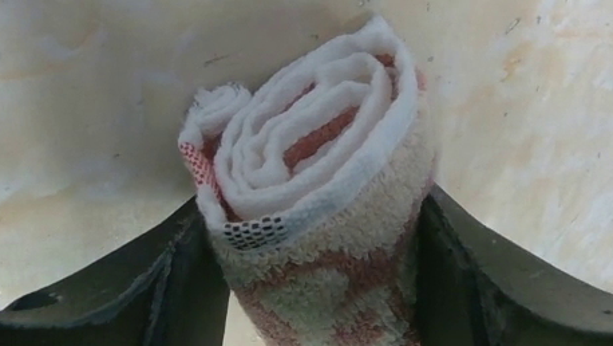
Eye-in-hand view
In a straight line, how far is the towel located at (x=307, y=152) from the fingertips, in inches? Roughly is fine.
Estimated at 1 in.
